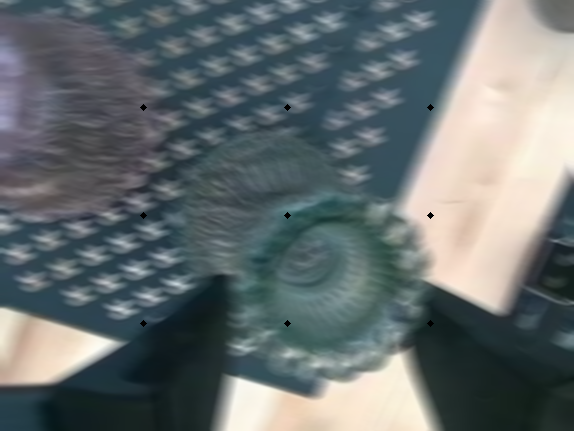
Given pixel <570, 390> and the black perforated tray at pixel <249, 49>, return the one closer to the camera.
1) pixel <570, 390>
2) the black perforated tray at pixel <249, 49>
1)
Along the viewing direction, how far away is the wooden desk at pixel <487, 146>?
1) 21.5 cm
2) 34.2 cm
2)
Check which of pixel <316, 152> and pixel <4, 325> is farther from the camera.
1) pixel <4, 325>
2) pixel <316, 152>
1)
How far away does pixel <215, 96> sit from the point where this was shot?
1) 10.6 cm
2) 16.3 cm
2)
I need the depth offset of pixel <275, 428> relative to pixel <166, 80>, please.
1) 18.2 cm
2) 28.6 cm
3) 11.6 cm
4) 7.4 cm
1)
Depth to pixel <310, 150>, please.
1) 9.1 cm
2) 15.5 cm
2)
